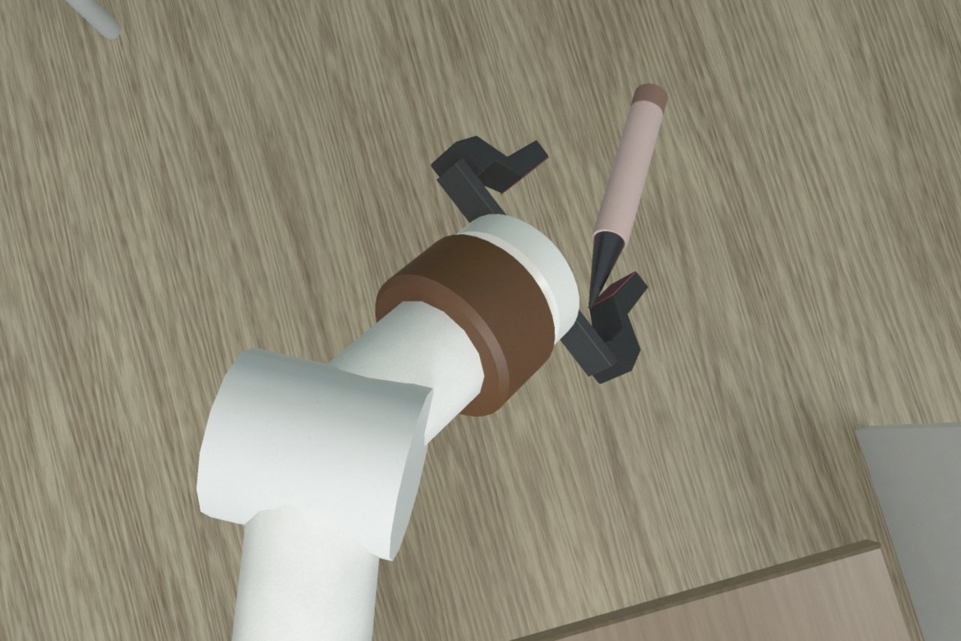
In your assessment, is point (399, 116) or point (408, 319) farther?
point (399, 116)

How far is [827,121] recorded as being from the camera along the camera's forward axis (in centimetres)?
134.5

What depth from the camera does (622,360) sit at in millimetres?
473

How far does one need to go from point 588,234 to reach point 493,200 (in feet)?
2.923

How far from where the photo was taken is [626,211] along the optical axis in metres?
0.508

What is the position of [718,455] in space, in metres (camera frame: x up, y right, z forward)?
(-0.173, 0.304, 1.302)

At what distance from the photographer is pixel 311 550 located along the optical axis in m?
0.359

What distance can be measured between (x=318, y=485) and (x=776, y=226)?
1.085 meters

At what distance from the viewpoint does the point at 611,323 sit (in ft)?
1.595

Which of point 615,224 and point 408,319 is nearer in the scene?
point 408,319

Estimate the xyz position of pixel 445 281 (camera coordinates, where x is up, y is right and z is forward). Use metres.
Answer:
(0.016, -0.014, 0.412)

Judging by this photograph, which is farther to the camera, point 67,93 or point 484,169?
point 67,93

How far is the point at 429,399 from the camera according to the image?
387mm

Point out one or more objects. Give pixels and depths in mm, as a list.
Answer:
- marker (625,183): 516 mm

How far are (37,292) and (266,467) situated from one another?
1143 mm

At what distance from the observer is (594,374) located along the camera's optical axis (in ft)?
1.611

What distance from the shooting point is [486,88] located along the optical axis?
137.4cm

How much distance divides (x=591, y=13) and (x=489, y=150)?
97.9 centimetres
